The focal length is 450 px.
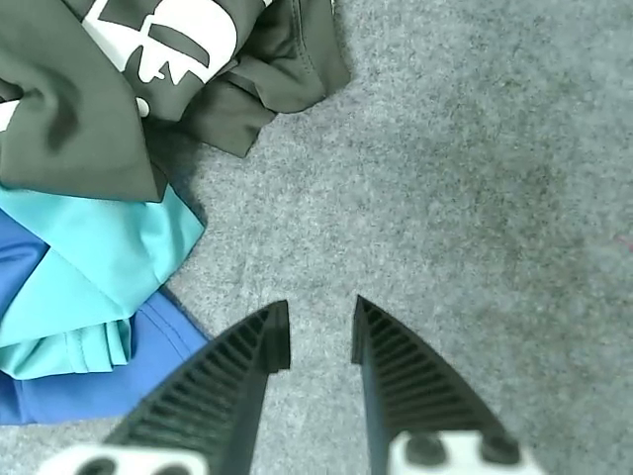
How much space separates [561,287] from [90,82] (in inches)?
9.75

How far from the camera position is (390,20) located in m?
0.233

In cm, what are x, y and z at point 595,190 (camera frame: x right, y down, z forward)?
(14.7, -2.5, 23.5)

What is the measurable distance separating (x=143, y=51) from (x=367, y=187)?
0.123 metres

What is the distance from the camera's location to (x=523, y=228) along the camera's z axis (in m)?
0.238

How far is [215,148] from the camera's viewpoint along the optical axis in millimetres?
239

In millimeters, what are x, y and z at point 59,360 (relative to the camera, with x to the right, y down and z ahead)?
(-129, 62, 226)

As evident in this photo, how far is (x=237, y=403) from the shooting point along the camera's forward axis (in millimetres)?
86

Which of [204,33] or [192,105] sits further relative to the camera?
[192,105]

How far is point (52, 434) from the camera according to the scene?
0.253 m

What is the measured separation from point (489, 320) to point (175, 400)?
0.197 meters

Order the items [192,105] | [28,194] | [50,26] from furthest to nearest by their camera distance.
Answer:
[192,105], [28,194], [50,26]

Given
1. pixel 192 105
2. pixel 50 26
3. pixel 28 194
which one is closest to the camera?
pixel 50 26

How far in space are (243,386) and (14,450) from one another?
0.244 meters

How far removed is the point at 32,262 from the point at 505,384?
0.824 feet

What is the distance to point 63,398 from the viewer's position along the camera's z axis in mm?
235

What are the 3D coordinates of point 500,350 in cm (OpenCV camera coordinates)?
(10.1, 6.1, 24.3)

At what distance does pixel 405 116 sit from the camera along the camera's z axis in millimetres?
236

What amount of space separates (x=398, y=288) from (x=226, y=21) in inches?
6.13

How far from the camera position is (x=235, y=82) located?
22.3 cm

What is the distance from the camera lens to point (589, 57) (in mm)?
231

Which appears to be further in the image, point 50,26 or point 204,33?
point 204,33

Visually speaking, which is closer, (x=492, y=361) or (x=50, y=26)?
(x=50, y=26)
